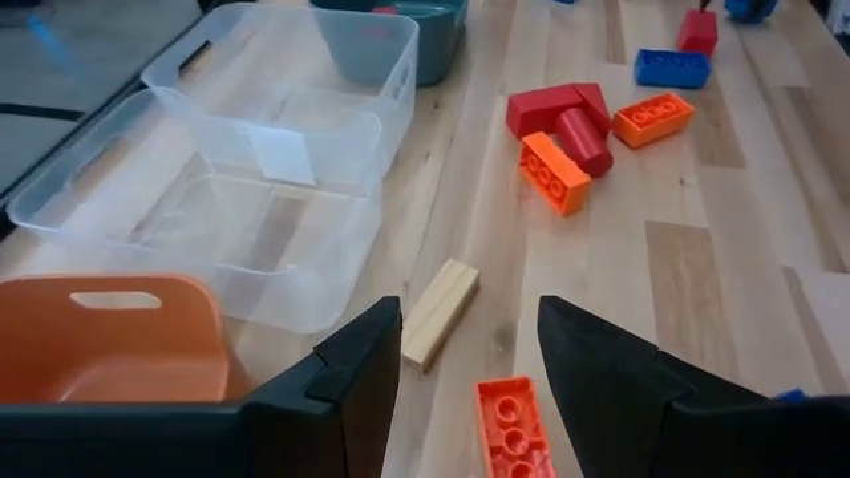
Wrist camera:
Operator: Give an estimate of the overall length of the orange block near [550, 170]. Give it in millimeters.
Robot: 69
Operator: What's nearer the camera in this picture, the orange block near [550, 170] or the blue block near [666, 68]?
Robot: orange block
